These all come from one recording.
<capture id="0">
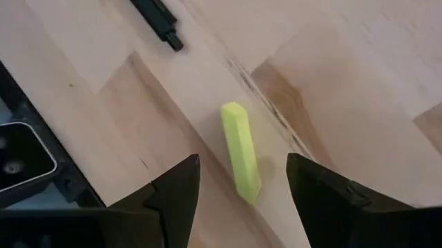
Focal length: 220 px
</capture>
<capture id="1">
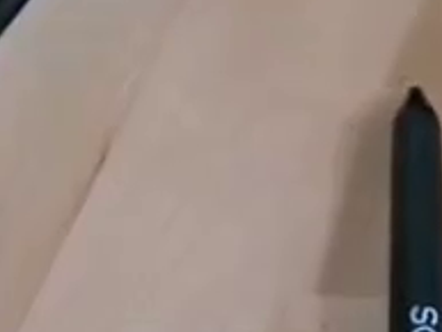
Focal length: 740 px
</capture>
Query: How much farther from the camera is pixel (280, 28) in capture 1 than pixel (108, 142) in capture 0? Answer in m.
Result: 0.032 m
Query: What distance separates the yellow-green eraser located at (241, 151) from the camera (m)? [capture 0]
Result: 0.113 m
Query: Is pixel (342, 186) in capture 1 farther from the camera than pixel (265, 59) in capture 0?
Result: yes
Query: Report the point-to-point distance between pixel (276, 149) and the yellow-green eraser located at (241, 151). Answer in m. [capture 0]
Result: 0.020 m
